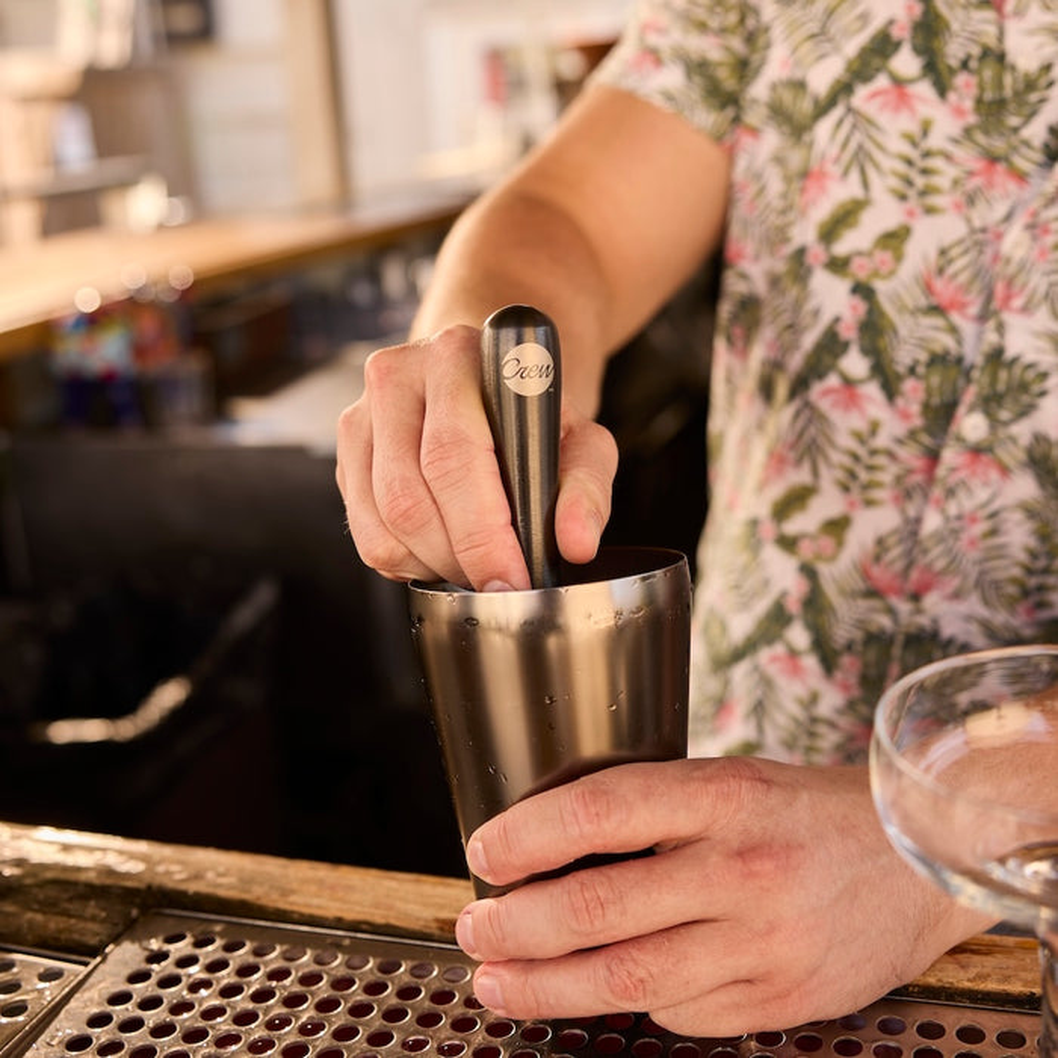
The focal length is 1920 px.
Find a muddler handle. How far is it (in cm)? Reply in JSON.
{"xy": [526, 426], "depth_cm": 62.4}
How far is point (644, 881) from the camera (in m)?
0.603
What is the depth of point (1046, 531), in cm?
91.6
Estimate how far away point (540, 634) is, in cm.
60.0
